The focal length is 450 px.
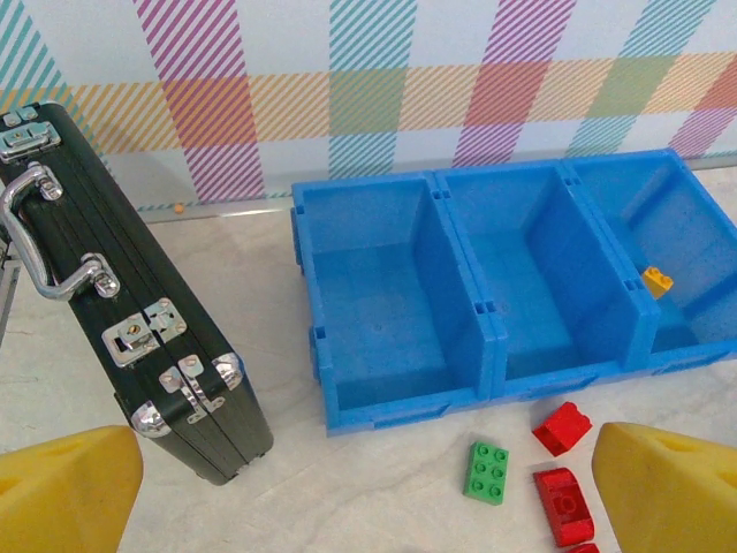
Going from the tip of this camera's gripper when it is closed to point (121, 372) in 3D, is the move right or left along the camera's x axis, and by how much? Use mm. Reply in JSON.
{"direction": "left", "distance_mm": 133}

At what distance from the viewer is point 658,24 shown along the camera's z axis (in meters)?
0.51

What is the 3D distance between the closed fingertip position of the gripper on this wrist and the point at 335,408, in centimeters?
30.1

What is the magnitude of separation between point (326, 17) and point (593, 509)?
1.759ft

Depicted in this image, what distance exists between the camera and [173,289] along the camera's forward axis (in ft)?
0.90

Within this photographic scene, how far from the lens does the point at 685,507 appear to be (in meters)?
0.07

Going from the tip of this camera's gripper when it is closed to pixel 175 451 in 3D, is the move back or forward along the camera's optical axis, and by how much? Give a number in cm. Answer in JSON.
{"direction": "forward", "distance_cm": 18.1}

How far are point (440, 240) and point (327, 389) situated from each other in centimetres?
19.3

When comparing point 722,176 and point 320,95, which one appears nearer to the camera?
point 320,95

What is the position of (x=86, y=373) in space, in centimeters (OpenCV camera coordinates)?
(-28.1, 9.8, 45.8)

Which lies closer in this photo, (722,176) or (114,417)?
(114,417)

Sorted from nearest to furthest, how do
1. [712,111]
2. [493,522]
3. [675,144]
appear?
[493,522]
[712,111]
[675,144]

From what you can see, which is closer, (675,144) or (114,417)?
(114,417)

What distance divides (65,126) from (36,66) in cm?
13.7

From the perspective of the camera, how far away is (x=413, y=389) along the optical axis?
471 mm

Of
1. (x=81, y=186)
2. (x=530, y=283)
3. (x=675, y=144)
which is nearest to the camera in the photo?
(x=81, y=186)

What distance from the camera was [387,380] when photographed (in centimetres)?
47.4

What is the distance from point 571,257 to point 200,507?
45.1cm

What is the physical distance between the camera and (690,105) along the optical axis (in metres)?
0.63

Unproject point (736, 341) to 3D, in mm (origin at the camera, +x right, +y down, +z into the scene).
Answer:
(390, 66, 466)

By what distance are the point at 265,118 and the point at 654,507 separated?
20.56 inches

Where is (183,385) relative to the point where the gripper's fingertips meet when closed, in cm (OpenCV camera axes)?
(-9.7, 2.3, 15.1)

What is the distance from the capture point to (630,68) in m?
0.56

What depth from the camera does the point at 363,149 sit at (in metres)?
0.59

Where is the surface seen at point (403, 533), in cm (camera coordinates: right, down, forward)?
(3.7, 22.8, 40.1)

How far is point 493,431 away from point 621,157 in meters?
0.35

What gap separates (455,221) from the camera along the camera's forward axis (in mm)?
454
